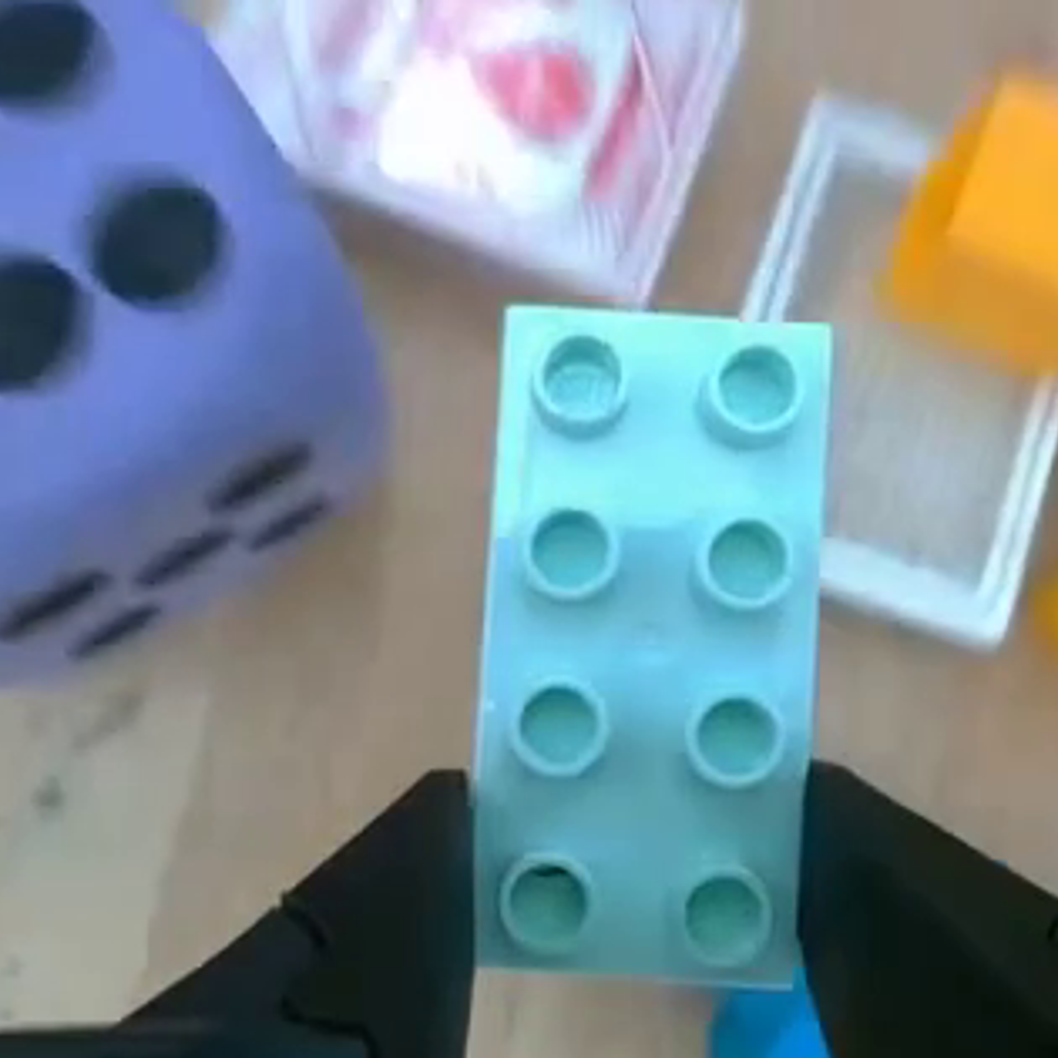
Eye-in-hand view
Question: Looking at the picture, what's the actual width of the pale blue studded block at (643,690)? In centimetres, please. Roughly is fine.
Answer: 3 cm.

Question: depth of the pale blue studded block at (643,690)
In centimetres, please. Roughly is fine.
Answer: 10 cm.

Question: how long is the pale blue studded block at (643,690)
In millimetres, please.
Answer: 59 mm.

